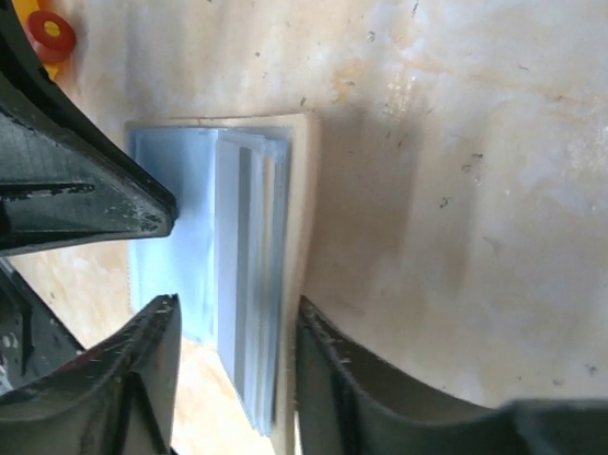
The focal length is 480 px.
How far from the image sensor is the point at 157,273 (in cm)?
23.1

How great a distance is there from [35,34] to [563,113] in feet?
0.828

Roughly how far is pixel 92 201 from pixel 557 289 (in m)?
0.160

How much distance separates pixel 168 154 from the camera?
0.695 feet

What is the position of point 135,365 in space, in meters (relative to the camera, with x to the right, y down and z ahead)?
(-0.031, 0.026, 0.084)

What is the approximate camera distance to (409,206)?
14.9cm

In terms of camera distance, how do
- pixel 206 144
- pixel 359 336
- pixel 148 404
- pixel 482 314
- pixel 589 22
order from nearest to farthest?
pixel 148 404
pixel 589 22
pixel 482 314
pixel 359 336
pixel 206 144

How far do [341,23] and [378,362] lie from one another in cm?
11.0

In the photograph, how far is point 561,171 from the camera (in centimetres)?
12.3

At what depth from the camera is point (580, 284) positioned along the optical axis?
0.406 feet

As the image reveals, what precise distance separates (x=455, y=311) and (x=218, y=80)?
126 mm

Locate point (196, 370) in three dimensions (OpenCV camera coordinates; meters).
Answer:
(-0.053, 0.071, 0.228)

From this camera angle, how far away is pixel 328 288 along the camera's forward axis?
0.172m

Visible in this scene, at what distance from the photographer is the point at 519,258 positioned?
13.1 cm

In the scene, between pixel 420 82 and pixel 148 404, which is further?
pixel 420 82

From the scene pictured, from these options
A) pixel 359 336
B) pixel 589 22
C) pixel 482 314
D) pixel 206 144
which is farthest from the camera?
pixel 206 144

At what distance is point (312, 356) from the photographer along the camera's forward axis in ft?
0.312

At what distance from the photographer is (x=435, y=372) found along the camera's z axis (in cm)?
15.0

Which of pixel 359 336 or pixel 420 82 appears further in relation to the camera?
pixel 359 336

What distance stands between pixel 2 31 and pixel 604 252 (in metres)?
0.213

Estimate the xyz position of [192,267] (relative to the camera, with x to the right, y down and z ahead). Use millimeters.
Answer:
(-51, 18, 212)

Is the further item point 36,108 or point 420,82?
point 36,108

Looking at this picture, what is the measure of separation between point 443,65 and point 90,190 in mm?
133
